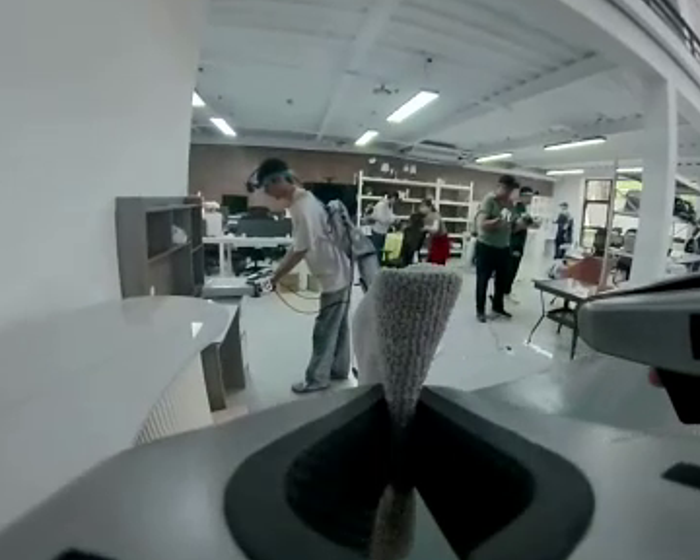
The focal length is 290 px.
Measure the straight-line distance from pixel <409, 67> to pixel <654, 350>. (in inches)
133.6
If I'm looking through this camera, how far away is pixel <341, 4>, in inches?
65.0
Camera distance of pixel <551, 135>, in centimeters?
359.8
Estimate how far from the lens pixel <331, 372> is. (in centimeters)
224.1
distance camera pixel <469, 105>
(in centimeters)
338.5
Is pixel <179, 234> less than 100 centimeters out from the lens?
nope
